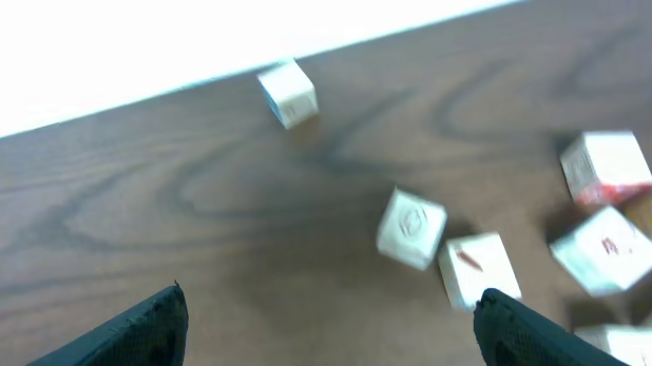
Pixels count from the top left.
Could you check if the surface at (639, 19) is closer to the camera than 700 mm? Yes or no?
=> Yes
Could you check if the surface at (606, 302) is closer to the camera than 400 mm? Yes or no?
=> Yes
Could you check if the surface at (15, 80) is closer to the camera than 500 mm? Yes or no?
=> Yes
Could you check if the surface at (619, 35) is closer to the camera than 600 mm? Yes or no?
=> Yes
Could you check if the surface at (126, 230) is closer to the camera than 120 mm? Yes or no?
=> No
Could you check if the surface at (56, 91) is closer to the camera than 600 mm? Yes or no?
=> Yes
